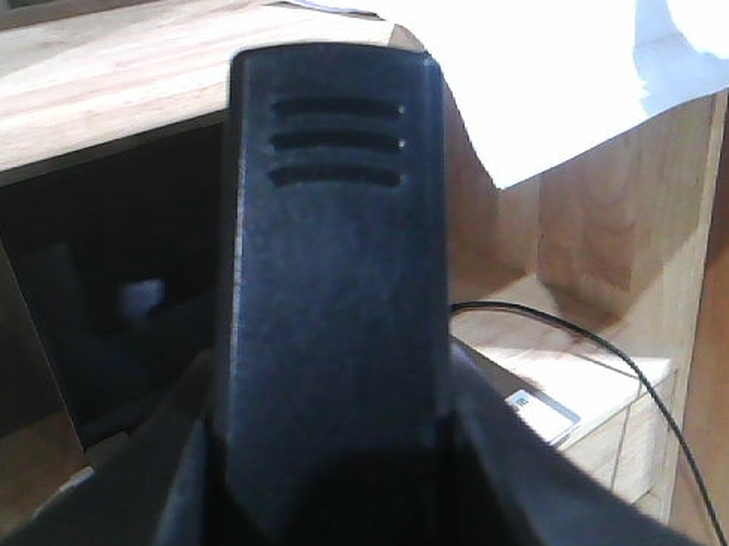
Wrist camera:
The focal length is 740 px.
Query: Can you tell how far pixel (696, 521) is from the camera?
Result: 71.8 centimeters.
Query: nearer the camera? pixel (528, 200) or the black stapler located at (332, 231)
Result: The black stapler located at (332, 231).
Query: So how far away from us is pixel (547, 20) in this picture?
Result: 35.6 centimeters.
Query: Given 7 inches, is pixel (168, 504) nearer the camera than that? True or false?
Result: True.
